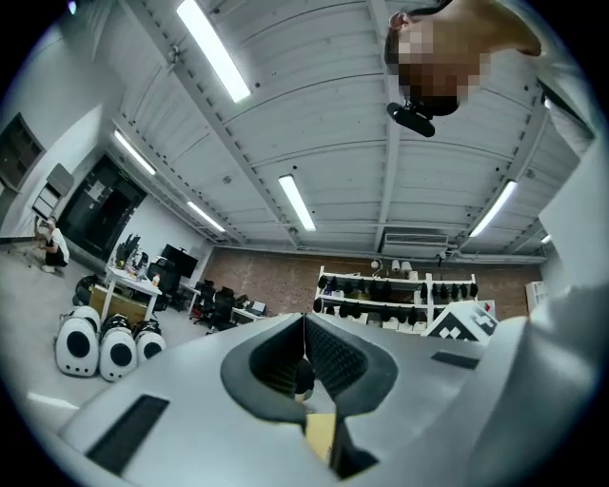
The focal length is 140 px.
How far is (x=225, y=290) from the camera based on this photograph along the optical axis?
2.949 meters

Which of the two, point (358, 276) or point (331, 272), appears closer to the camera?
point (358, 276)

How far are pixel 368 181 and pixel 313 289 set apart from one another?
2.502 m

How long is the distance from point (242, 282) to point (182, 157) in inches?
135.79

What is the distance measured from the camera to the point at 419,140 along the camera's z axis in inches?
45.19

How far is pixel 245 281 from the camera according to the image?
155.86 inches

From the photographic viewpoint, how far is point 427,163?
1329 millimetres

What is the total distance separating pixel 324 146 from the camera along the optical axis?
1583 mm

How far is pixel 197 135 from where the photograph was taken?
1.603 meters

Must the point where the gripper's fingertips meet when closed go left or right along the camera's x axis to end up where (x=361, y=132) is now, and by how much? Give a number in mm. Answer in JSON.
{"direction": "right", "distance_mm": 650}

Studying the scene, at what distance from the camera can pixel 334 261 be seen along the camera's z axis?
3.454 m

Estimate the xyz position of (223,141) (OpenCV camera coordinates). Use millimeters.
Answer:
(-1058, -1371, 1524)

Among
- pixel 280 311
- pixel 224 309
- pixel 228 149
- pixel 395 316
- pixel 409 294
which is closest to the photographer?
pixel 228 149

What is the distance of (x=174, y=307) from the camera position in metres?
3.272

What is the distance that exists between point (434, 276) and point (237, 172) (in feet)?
14.566

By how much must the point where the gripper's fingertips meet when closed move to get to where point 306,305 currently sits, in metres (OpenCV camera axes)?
(0.084, 1.342, 2.975)

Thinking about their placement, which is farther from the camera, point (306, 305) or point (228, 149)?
point (306, 305)

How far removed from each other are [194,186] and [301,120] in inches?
112.43

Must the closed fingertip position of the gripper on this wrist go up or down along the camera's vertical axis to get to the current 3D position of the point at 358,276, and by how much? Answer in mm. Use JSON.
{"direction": "down", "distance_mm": 532}

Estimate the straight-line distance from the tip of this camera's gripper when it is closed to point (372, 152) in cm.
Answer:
199.9

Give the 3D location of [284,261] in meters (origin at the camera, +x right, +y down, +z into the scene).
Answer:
(-0.488, 0.469, 3.893)

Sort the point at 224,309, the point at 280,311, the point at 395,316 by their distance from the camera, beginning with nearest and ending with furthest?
the point at 395,316
the point at 224,309
the point at 280,311

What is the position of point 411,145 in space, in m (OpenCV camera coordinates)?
(1.264, -1.154, 1.234)

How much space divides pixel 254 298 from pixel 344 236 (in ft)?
9.193

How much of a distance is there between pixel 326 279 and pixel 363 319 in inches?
37.66

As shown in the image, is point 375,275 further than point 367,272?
No

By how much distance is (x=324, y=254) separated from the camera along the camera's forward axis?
356.1 centimetres
